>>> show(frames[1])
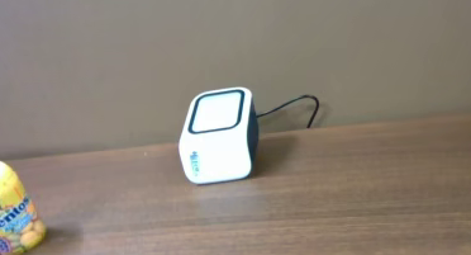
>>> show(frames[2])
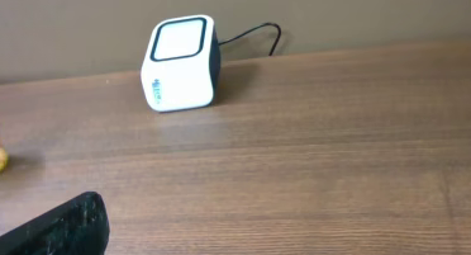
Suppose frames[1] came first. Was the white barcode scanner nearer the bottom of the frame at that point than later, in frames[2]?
yes
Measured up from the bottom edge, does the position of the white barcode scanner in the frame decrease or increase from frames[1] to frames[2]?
increase
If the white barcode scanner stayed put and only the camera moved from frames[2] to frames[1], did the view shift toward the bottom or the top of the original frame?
the top
